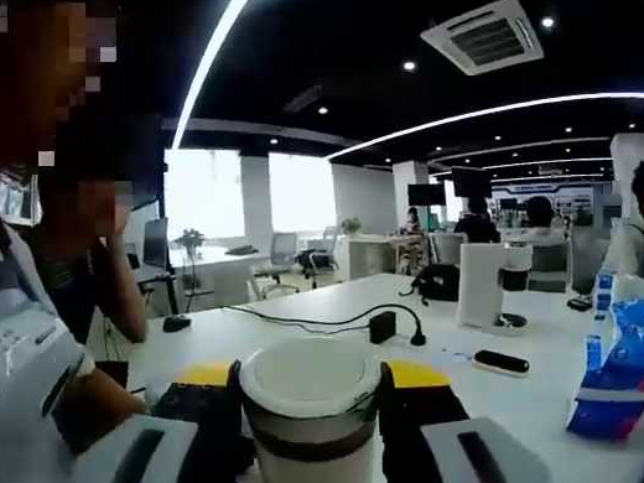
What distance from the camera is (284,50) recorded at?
238.1cm

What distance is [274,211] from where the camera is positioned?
528.1 centimetres

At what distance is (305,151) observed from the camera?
571.6cm

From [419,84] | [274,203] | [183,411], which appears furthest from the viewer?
[274,203]

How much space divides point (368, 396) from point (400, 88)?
4.06 meters

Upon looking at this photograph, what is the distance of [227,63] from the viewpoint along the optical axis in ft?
8.12

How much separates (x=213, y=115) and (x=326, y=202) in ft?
10.39

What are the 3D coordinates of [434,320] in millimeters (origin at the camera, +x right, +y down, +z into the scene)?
(313, 215, 655)

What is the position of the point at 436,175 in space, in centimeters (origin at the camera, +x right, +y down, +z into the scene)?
(289.6, -167.3, 599.9)

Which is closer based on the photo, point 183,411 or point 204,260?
point 183,411

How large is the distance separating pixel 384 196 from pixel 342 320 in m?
5.96

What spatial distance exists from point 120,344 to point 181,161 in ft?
14.85

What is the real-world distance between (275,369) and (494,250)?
61.5cm

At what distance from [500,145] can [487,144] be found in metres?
0.35

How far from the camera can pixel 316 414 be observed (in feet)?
0.24

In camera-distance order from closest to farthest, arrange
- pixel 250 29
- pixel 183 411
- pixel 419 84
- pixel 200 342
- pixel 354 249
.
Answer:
1. pixel 183 411
2. pixel 200 342
3. pixel 250 29
4. pixel 419 84
5. pixel 354 249

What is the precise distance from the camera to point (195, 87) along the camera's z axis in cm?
236.9

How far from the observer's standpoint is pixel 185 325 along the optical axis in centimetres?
67.0

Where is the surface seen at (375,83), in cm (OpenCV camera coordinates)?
(78.4, -222.3, 314.4)

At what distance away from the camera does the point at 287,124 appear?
4480mm

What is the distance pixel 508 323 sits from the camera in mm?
516

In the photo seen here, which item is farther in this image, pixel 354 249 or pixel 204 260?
pixel 354 249

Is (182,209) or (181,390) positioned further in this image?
(182,209)
